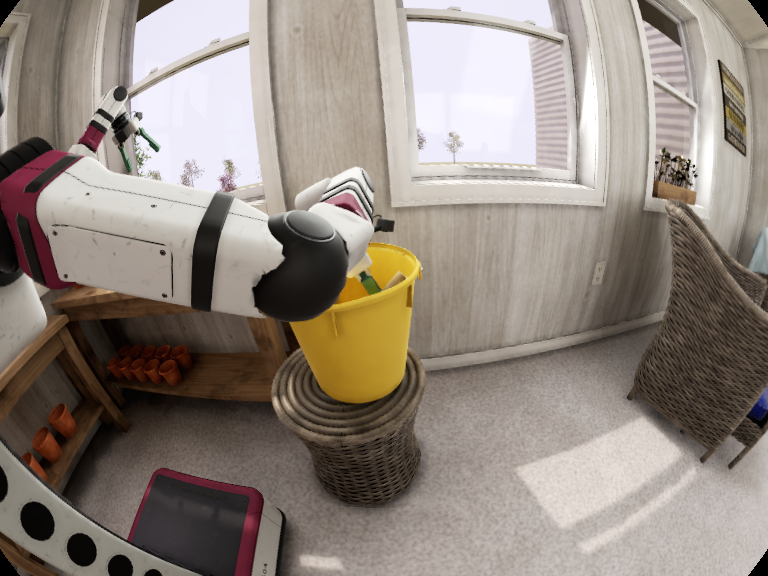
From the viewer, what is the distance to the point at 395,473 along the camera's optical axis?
643 millimetres

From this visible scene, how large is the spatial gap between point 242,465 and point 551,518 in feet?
3.394

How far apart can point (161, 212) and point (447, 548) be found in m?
0.904

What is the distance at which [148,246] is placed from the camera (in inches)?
4.91

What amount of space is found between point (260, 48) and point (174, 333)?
4.034 ft

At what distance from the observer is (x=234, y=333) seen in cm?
106.2

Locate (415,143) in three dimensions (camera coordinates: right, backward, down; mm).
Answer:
(108, -870, -496)

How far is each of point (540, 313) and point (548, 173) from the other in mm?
595

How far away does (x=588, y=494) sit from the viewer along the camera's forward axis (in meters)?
0.542

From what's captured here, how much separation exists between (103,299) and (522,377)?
165.8cm

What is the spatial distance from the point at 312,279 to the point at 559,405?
3.733ft

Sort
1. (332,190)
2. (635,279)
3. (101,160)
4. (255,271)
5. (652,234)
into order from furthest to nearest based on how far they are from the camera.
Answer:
1. (635,279)
2. (652,234)
3. (101,160)
4. (332,190)
5. (255,271)

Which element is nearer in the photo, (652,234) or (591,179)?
(591,179)

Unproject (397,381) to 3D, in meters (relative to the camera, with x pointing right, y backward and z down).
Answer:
(0.029, -0.569, 0.198)

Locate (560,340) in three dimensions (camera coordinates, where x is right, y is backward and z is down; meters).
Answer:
(0.860, -1.161, 0.256)

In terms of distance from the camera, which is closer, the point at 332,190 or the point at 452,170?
the point at 332,190

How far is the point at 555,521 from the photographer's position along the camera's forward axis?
505mm

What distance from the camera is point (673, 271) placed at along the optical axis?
608 mm

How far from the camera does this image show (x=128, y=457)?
0.684m

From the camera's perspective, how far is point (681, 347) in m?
0.563

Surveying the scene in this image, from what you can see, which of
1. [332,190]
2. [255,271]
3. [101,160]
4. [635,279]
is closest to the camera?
[255,271]

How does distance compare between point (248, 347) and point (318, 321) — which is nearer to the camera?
point (318, 321)

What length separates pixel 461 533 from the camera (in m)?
0.550
